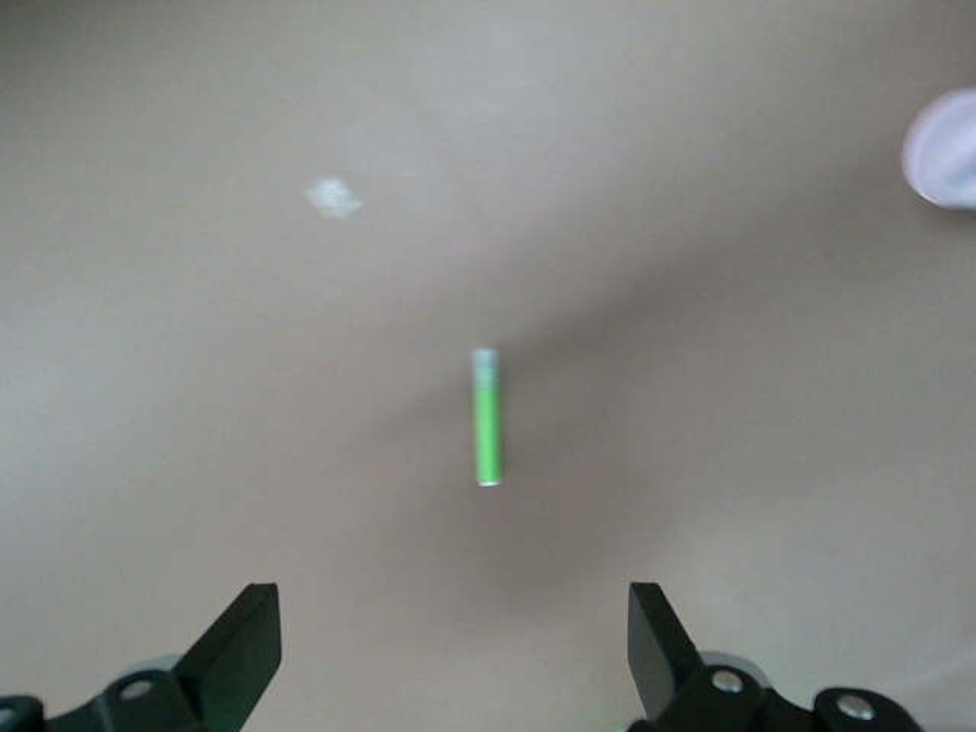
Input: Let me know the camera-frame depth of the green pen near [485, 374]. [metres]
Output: 0.515 m or so.
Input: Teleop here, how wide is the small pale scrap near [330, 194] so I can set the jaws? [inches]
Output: I'd say 1.4 in.
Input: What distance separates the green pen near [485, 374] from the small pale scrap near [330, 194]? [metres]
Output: The distance is about 0.196 m.
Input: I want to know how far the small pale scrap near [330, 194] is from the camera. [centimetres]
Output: Roughly 47.7 cm.
